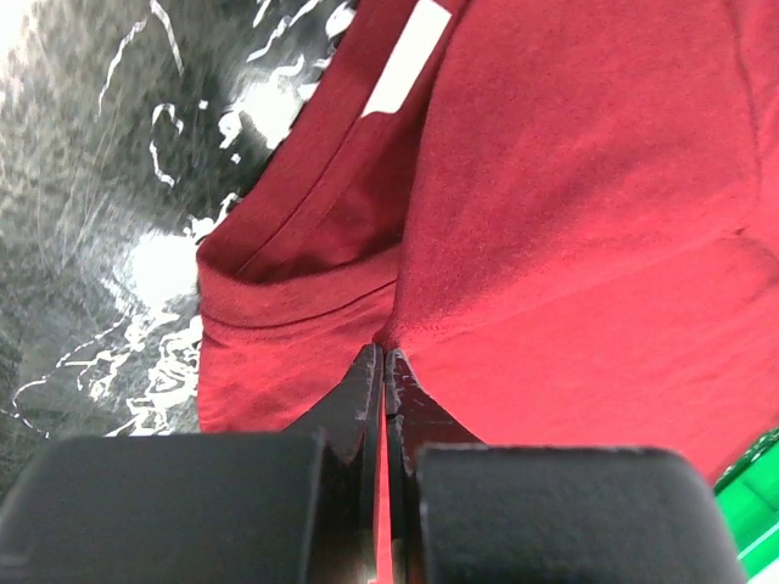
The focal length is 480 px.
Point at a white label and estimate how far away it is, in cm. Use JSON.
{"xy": [429, 21], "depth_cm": 14.3}
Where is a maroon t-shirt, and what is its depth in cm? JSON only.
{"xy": [555, 228], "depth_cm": 19.4}
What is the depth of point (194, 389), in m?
0.19
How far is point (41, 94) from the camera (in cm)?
12.0
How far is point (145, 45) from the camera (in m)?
0.12
